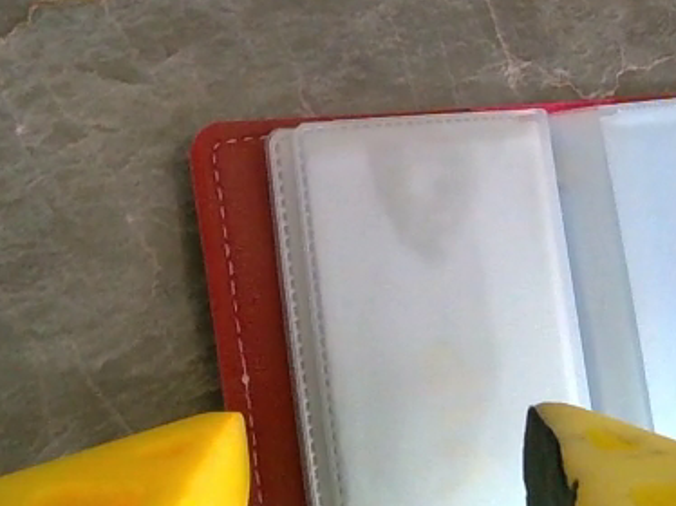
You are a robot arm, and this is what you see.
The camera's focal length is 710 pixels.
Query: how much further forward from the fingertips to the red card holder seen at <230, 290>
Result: 0.022 m
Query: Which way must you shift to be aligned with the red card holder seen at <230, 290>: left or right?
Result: left
